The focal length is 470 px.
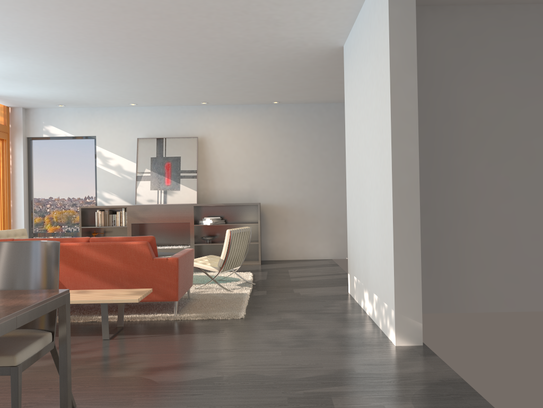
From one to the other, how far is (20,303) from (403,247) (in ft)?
8.94

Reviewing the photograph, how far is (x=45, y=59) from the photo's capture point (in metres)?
6.33

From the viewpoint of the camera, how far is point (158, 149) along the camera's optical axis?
932 cm

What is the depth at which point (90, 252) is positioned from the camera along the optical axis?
464cm

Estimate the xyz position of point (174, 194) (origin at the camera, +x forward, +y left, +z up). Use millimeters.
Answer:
(9150, 1893, 101)

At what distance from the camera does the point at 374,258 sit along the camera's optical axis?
4458 mm

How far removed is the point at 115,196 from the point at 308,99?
4310 millimetres

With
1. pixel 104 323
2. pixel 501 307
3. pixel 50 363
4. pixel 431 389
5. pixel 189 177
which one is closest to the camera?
pixel 431 389

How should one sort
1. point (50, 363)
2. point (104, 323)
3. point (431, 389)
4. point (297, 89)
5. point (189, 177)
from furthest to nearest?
point (189, 177) > point (297, 89) > point (104, 323) > point (50, 363) > point (431, 389)

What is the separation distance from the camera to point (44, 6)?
4.65m

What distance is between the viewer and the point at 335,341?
390cm

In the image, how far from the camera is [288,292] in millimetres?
6079

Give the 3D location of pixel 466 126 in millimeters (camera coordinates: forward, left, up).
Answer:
(4819, -2003, 754)

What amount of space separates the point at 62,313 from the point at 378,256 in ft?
9.02

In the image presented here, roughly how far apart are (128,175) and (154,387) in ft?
23.1

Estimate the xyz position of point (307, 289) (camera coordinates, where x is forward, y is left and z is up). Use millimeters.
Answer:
(6236, -482, -1190)

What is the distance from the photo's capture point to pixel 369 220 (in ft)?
15.2

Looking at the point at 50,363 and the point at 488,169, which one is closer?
the point at 50,363

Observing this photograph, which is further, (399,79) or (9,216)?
(9,216)

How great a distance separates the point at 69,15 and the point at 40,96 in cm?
416

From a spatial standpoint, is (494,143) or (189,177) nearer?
(494,143)

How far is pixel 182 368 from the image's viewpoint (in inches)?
131

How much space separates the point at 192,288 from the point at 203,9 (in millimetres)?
3442
